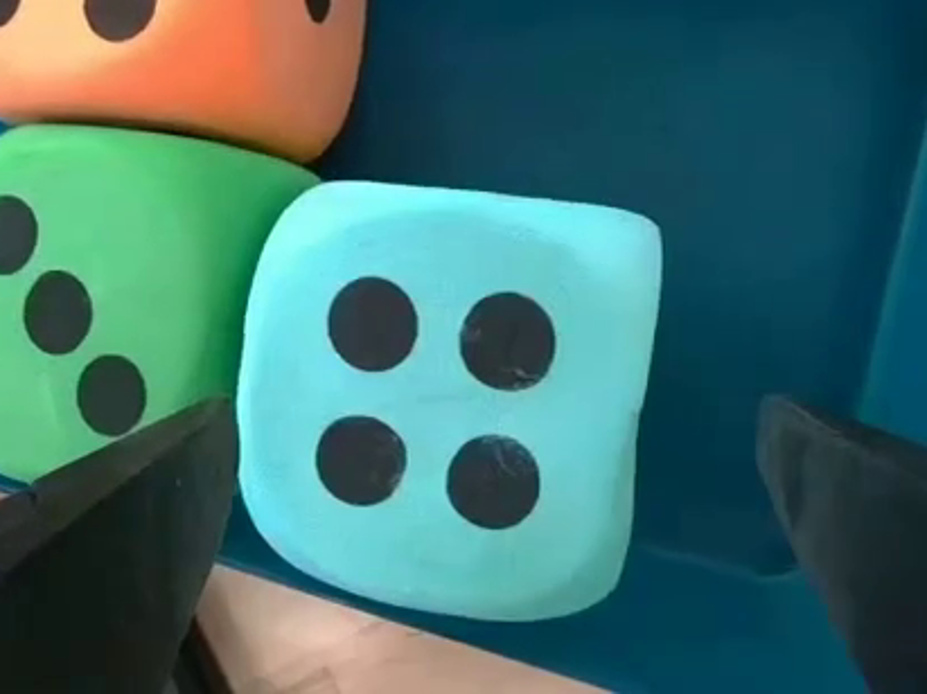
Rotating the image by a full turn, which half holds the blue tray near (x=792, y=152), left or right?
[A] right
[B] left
[A] right
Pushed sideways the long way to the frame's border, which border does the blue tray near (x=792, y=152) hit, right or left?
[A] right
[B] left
[B] left
